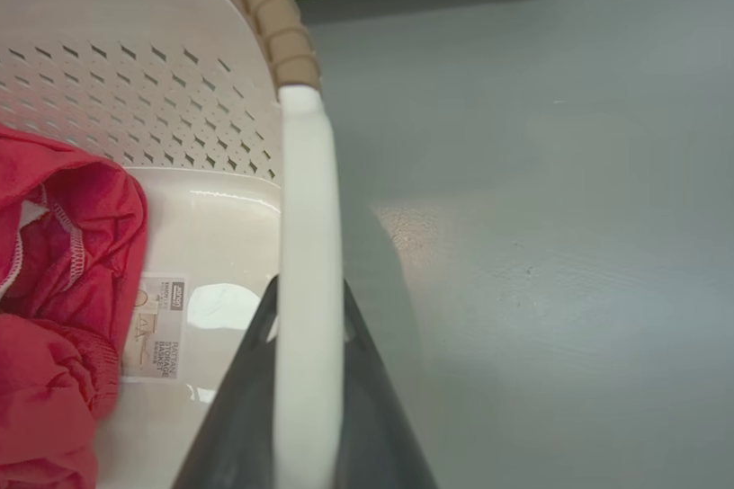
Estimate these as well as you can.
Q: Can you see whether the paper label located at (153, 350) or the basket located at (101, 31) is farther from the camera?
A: paper label
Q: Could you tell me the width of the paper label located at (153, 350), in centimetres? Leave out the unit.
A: 2.8
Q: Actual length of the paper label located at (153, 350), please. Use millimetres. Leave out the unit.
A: 57
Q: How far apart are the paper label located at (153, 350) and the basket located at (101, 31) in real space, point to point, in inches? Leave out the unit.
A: 6.0
